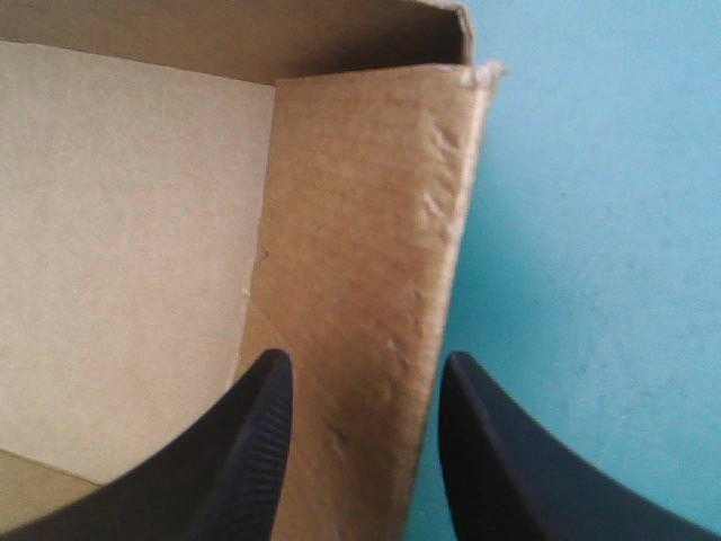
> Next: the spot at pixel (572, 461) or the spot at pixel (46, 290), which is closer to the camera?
the spot at pixel (572, 461)
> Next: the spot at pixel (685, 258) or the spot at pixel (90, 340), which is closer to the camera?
the spot at pixel (685, 258)
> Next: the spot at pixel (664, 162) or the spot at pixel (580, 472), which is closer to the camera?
the spot at pixel (580, 472)
